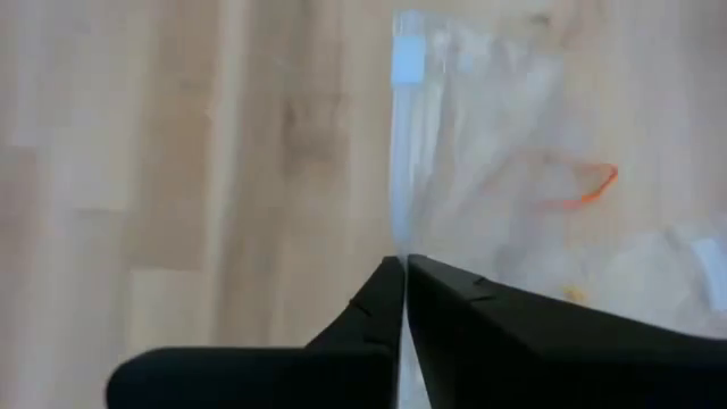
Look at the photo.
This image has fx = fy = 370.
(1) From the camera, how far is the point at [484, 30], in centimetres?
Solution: 25
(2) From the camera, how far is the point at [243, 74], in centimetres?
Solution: 24
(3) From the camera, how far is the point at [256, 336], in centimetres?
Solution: 22
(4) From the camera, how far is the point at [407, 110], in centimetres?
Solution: 24
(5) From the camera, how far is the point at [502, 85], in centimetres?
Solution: 24
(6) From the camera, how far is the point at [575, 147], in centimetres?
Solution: 24
